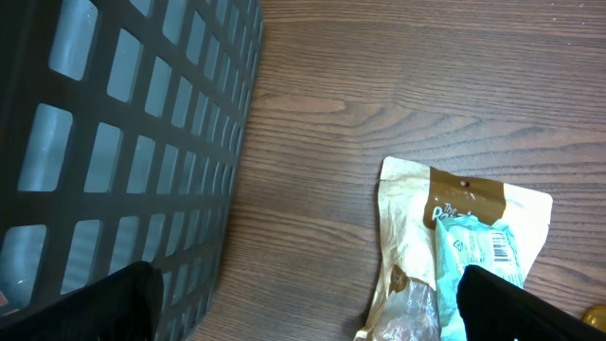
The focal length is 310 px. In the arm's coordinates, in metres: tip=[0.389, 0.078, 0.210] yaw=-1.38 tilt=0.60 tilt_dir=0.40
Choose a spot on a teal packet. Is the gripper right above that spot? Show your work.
Teal packet: pixel (474, 242)
Spot straight below the gripper: (333, 232)
Offset right in the image ~ 0.117 m
Offset up in the image ~ -0.003 m
Image right, in the arm's axes = (cos(yaw), sin(yaw)) = (cos(-1.38), sin(-1.38)) = (0.190, -0.982)
Image up, in the arm's axes = (-sin(yaw), cos(yaw)) = (0.982, 0.190)
Move = offset right * image right + offset up * image up = 0.117 * (0.190, -0.982) + (-0.003) * (0.982, 0.190) = (0.019, -0.115) m
Target = tip + move = (0.389, 0.078) + (0.019, -0.115) = (0.408, -0.037) m
Length of the move = sqrt(0.019**2 + (-0.115)**2) = 0.117 m
Lined up (within 0.02 m)? 0.117 >= 0.02, so no
